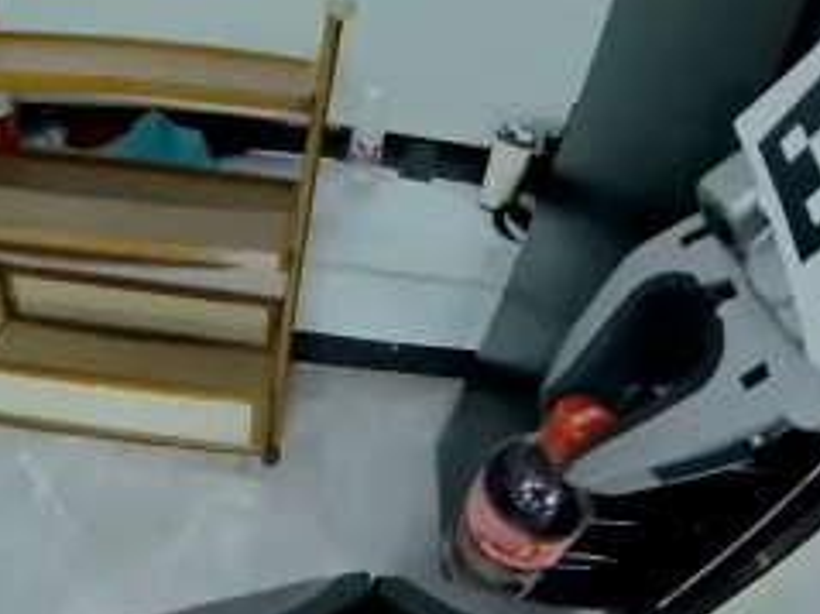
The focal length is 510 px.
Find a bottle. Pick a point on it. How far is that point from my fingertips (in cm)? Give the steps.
Where the fingertips would meet: pixel (402, 561), depth ~ 11.0 cm
Bottle: pixel (519, 519), depth ~ 23.4 cm
Ahead = object depth - fingertip depth = 23.4 - 11.0 = 12.4 cm
Right of the fingertips ~ 6.5 cm
Down from the fingertips ~ 4.1 cm
Distance = sqrt(ahead**2 + right**2 + down**2) = sqrt(12.4**2 + 6.5**2 + 4.1**2) = 14.6 cm
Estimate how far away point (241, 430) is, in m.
0.92
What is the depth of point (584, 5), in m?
0.92
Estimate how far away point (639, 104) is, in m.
0.49
